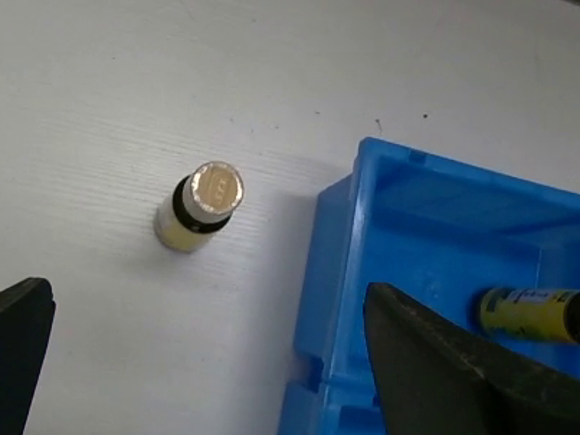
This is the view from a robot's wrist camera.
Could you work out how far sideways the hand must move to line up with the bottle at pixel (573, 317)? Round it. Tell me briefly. Around 23 centimetres right.
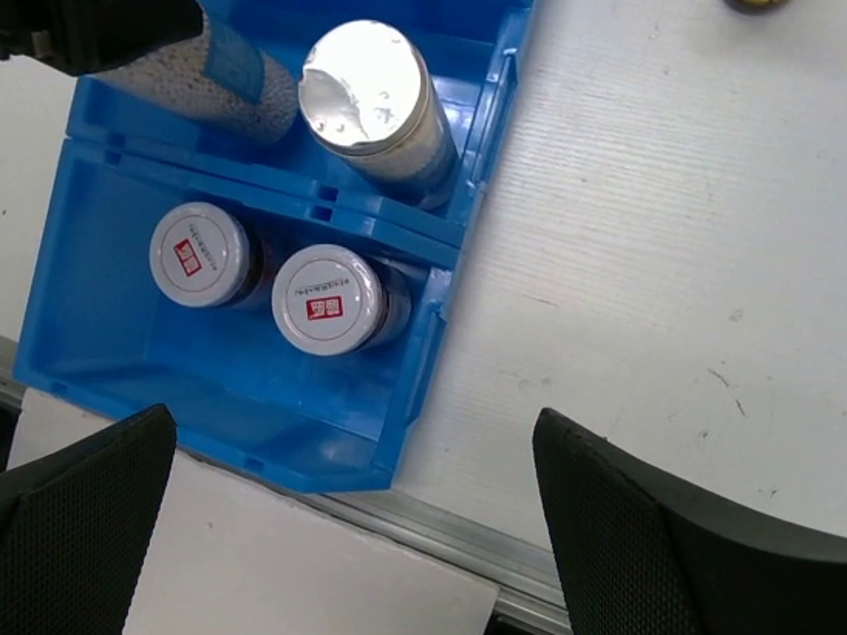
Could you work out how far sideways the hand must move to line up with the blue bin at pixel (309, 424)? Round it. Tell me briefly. Around 4 centimetres left.
